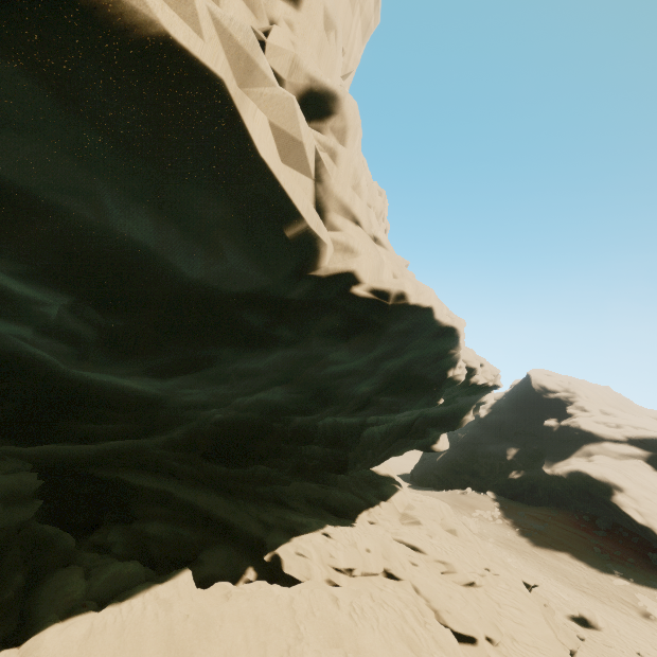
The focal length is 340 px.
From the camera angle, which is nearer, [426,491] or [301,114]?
[301,114]

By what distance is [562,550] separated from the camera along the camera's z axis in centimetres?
3099

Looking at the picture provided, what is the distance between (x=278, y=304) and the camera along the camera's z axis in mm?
5660

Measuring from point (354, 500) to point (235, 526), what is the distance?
26.0 feet

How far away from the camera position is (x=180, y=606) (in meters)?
6.11

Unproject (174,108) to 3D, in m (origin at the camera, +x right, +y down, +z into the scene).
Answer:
(-1.27, -1.81, 2.81)

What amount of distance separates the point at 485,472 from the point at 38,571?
53.8 metres

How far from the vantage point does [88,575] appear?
22.2 ft

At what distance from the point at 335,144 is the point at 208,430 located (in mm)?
10326

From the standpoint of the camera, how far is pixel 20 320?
5.31m

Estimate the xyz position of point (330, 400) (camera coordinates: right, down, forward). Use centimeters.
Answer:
(4, 203, 956)

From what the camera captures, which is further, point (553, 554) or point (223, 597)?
point (553, 554)

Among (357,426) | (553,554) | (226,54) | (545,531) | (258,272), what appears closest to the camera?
(226,54)

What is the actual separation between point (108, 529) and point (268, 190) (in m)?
13.0

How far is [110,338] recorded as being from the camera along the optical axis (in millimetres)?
5144

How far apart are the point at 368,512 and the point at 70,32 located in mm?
20191

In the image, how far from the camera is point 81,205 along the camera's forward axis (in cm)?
354

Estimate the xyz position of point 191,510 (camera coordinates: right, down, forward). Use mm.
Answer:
(-4864, 6448, 12001)

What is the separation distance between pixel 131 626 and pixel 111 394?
14.8ft

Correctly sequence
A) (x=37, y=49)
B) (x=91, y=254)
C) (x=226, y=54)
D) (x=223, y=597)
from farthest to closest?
(x=223, y=597) > (x=91, y=254) > (x=226, y=54) > (x=37, y=49)

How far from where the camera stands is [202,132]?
3096 millimetres

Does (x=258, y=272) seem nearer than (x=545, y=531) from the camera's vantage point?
Yes

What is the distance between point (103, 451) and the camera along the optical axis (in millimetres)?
12676
